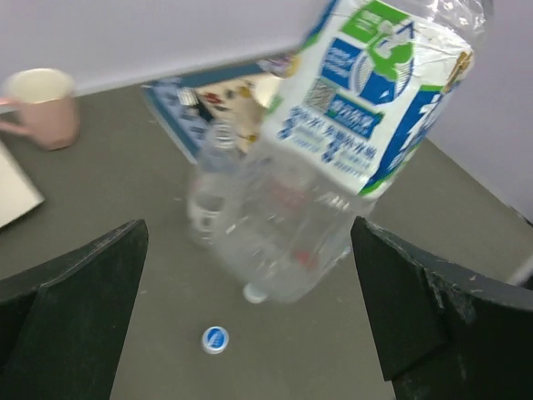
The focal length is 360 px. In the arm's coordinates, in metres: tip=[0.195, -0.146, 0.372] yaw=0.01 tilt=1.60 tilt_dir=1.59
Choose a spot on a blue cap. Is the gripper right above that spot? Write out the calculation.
Blue cap: at (215, 336)
Going straight down, the gripper lands at: (237, 260)
Gap right in the picture ≈ 0.021 m (measured in the arm's xy plane; from this camera angle, the point appears left of the landing spot)
Gap up in the picture ≈ 0.067 m (measured in the arm's xy plane; from this camera angle, the point appears below the landing spot)
Picture right, in the arm's axes = (cos(yaw), sin(yaw)) = (cos(0.01), sin(0.01)) = (1.000, 0.010)
Picture up, in the arm's axes = (-sin(yaw), cos(yaw)) = (-0.010, 1.000)
Move = gap right × picture right + gap up × picture up = 0.021 × (1.000, 0.010) + 0.067 × (-0.010, 1.000) = (0.020, 0.067) m
Goal = tip + move = (0.195, -0.146) + (0.020, 0.067) = (0.215, -0.079) m
Length of the move = √(0.020² + 0.067²) = 0.070 m
Lined up (within 0.02 m)? 0.070 ≥ 0.02, so no
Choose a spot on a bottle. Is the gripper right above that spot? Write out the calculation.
Bottle: at (396, 38)
Going straight down, the gripper lands at: (237, 260)
Gap right in the picture ≈ 0.042 m
Gap up in the picture ≈ 0.040 m
Picture right, in the arm's axes = (cos(yaw), sin(yaw)) = (cos(0.01), sin(0.01)) = (1.000, 0.010)
Picture up, in the arm's axes = (-sin(yaw), cos(yaw)) = (-0.010, 1.000)
Move = gap right × picture right + gap up × picture up = 0.042 × (1.000, 0.010) + 0.040 × (-0.010, 1.000) = (0.042, 0.040) m
Goal = tip + move = (0.195, -0.146) + (0.042, 0.040) = (0.237, -0.106) m
Length of the move = √(0.042² + 0.040²) = 0.058 m
Lined up (within 0.02 m)? 0.058 ≥ 0.02, so no
